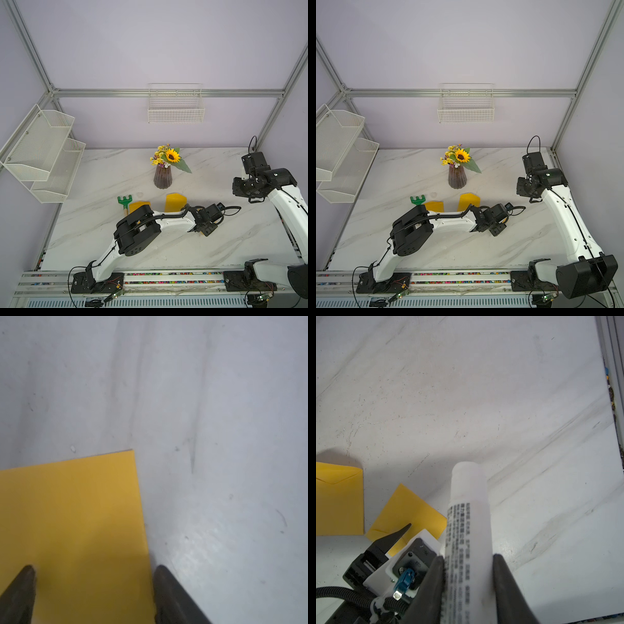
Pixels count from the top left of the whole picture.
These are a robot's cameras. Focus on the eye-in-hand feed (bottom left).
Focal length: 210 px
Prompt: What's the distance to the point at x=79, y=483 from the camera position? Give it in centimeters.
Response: approx. 9.8 centimeters

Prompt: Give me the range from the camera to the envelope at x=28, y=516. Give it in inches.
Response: approx. 3.6 inches

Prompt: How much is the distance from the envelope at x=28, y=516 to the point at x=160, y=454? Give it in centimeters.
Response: approx. 7.0 centimeters

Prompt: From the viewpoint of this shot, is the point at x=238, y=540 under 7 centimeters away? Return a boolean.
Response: false

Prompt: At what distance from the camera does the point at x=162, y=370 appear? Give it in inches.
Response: approx. 4.3 inches

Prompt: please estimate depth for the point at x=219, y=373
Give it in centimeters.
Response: approx. 11.5 centimeters

